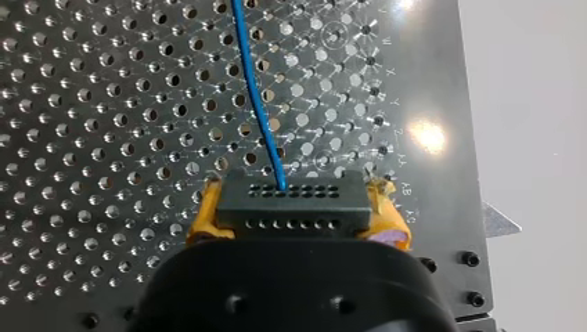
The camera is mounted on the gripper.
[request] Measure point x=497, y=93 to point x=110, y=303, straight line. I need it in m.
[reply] about 0.321 m
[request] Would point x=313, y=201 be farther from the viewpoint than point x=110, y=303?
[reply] no
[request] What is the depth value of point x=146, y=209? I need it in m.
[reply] about 0.297 m
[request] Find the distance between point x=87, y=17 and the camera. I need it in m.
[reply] about 0.281 m
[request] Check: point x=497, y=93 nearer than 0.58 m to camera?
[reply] yes
